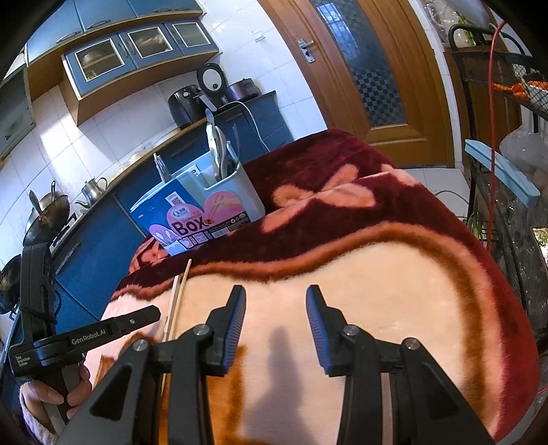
Input: Am I right that pixel column 155, row 122 is closer to the camera than pixel column 323, row 392, or not?
Output: no
Input: the camera and pixel column 179, row 290 less than 300 mm apart?
Output: yes
Input: between pixel column 166, row 344 and pixel column 250, row 64 which is further from camera
Output: pixel column 250, row 64
Input: Work out how far pixel column 130, row 297 is from the camera's viewpoint. I need it in mm.
Output: 294 mm
Input: What's the range from the camera to pixel column 256, row 201? I need it in mm.
Output: 299 mm
Input: What distance separates pixel column 166, row 344 from pixel column 130, row 297? I need it in mm.
Output: 309 mm
Input: What's the spatial distance between pixel column 179, row 290 and pixel column 323, row 392? I need it in mm.
Output: 209 mm
